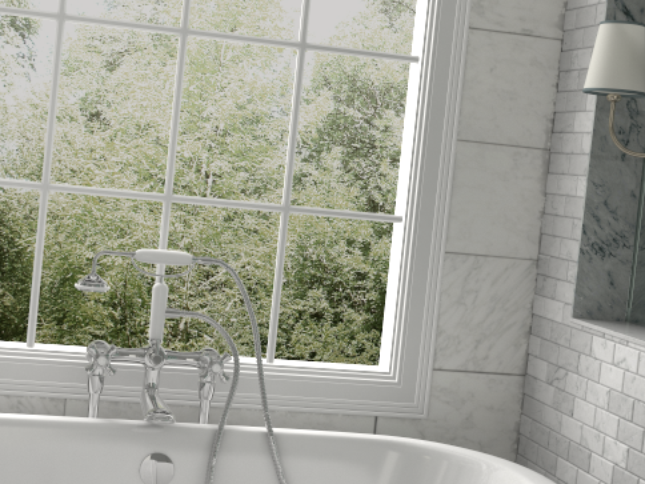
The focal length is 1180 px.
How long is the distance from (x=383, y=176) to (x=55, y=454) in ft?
19.9

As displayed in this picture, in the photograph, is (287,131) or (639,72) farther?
(287,131)

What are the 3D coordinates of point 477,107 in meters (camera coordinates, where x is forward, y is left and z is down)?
(3.87, -0.50, -0.44)

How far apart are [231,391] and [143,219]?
5360 millimetres

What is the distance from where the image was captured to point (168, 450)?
3.41m

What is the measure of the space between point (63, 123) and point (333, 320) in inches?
101

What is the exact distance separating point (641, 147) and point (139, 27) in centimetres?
160

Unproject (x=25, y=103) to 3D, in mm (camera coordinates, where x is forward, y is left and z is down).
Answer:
(8405, 2150, -1004)

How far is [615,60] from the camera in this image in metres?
3.42

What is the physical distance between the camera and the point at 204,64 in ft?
28.6

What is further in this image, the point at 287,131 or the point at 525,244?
the point at 287,131

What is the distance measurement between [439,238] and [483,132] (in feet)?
1.22

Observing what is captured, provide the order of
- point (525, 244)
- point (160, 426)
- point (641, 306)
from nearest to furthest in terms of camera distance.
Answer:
point (160, 426) → point (641, 306) → point (525, 244)

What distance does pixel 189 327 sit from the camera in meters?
8.87

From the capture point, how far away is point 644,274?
3.69 metres

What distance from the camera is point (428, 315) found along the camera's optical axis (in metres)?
3.89

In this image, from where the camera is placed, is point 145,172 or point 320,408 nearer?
point 320,408

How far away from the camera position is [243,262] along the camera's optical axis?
8.94 metres

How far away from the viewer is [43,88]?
332 inches

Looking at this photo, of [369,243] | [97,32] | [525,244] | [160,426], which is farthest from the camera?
[369,243]

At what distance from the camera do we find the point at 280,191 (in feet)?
29.4

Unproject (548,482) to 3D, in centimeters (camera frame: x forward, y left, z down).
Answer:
(330, -61, 65)

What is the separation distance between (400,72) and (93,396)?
19.9 feet
